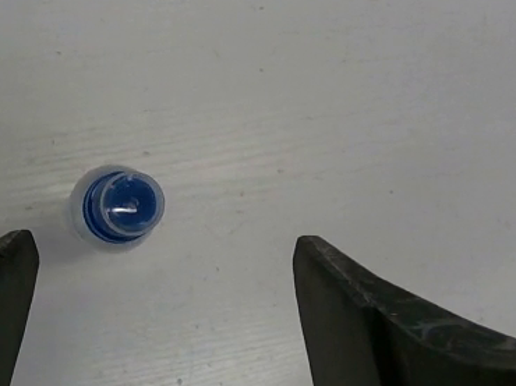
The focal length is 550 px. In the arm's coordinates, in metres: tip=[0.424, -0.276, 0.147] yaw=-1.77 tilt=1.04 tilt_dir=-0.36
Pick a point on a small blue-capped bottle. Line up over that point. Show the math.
Small blue-capped bottle: pixel (116, 204)
Spot straight below the gripper: (107, 250)
Error right in the picture ≈ -0.012 m
Error up in the picture ≈ 0.012 m
Picture right, in the arm's axes = (cos(yaw), sin(yaw)) = (cos(-1.77), sin(-1.77)) = (-0.198, -0.980)
Picture up, in the arm's axes = (-sin(yaw), cos(yaw)) = (0.980, -0.198)
Move = error right × picture right + error up × picture up = -0.012 × (-0.198, -0.980) + 0.012 × (0.980, -0.198) = (0.014, 0.009) m
New position = tip + move = (0.424, -0.276) + (0.014, 0.009) = (0.438, -0.267) m
Length of the move = √(0.014² + 0.009²) = 0.017 m
Lined up before moving (within 0.02 m)? 0.017 < 0.02, so yes
